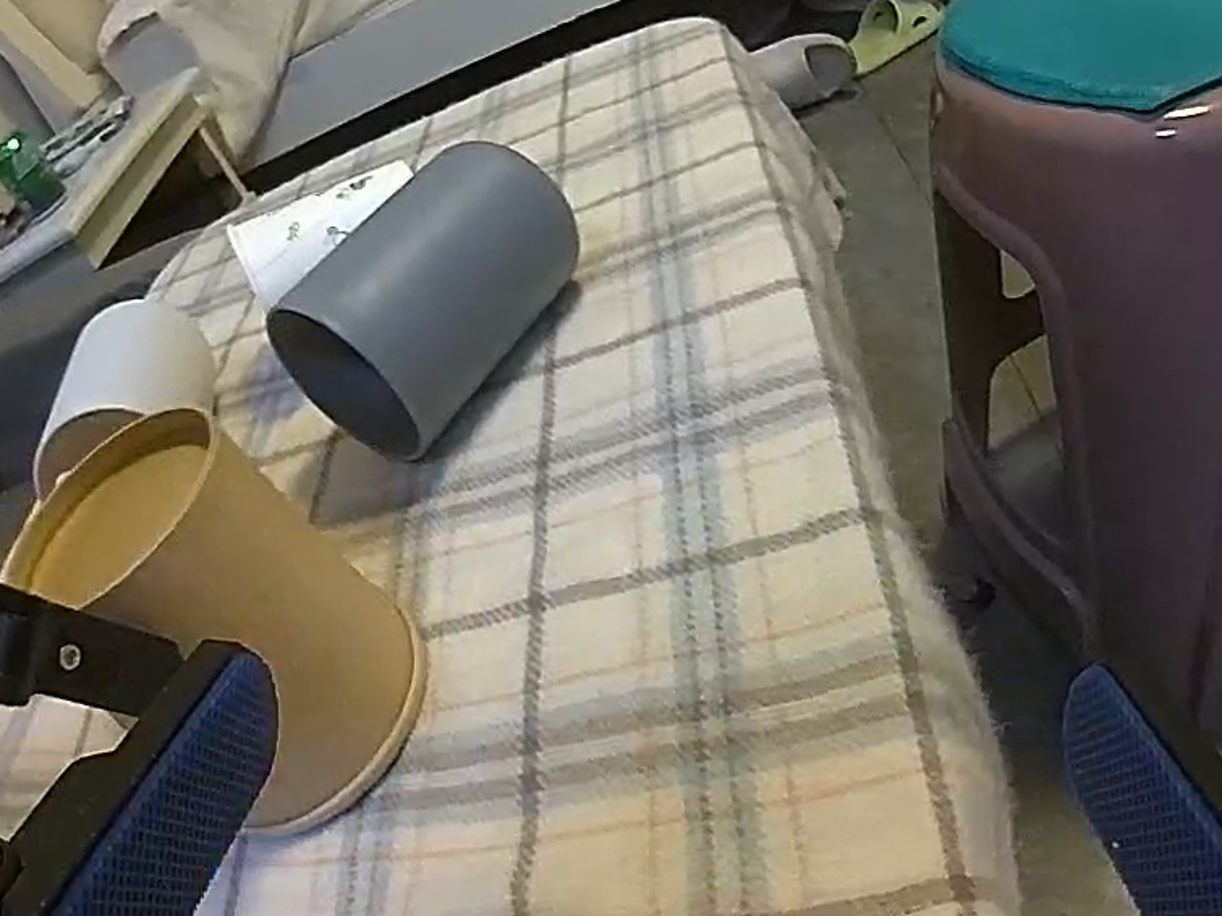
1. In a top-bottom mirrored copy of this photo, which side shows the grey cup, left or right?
left
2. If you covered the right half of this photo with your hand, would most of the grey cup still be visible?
yes
